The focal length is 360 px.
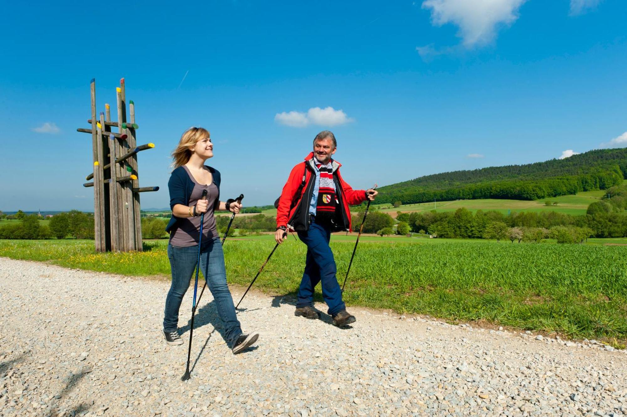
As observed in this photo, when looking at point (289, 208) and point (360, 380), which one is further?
point (289, 208)

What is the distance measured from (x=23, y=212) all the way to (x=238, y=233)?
15487 millimetres

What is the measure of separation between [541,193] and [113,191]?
7958 cm

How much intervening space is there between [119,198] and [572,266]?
12.9 meters

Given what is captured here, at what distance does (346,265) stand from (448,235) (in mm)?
32409

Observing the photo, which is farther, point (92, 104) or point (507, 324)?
point (92, 104)

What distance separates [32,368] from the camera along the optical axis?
346cm

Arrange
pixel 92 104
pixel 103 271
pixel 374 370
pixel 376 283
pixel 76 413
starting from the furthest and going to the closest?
pixel 92 104
pixel 103 271
pixel 376 283
pixel 374 370
pixel 76 413

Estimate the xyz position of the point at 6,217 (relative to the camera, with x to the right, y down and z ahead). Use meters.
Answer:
(-25.41, 0.73, 29.73)

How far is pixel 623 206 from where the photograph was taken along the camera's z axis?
208ft

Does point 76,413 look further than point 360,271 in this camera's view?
No

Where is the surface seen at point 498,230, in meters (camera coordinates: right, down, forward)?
(18.28, 2.17, 35.50)

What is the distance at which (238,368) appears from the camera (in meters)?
3.45

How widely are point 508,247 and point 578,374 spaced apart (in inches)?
447

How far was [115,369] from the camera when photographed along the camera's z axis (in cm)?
347

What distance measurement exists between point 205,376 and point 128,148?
10727mm

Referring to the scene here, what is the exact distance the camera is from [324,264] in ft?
15.7

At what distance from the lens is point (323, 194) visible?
4.94 metres

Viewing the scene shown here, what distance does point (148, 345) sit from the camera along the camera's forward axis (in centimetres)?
412

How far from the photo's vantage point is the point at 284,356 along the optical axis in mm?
3703

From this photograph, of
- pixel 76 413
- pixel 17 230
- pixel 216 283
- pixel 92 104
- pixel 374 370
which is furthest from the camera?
pixel 17 230

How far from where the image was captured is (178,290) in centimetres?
409

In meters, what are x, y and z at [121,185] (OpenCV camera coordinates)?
(-6.42, -0.77, 12.01)
